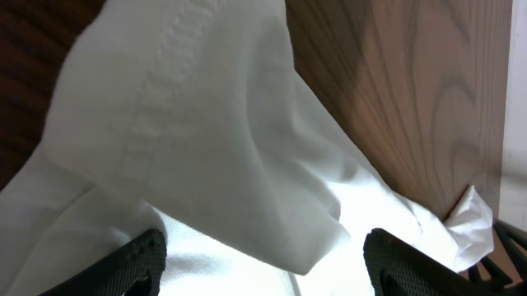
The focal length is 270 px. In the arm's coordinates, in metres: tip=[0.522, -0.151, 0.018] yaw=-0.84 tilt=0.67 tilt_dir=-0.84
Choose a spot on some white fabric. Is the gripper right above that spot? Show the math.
White fabric: pixel (194, 140)
Going straight down, the gripper lands at: (236, 217)
Gap right in the image ≈ -0.012 m
Gap up in the image ≈ 0.036 m
Image right, in the arm's axes = (cos(yaw), sin(yaw)) = (cos(-0.84), sin(-0.84)) = (0.667, -0.745)
Image up, in the arm's axes = (-sin(yaw), cos(yaw)) = (0.745, 0.667)
Move = gap right × image right + gap up × image up = -0.012 × (0.667, -0.745) + 0.036 × (0.745, 0.667) = (0.019, 0.033) m
Target = tip + move = (0.522, -0.151) + (0.019, 0.033) = (0.541, -0.118) m
Length of the move = √(0.019² + 0.033²) = 0.038 m
Lined up (within 0.02 m)? 0.038 ≥ 0.02, so no
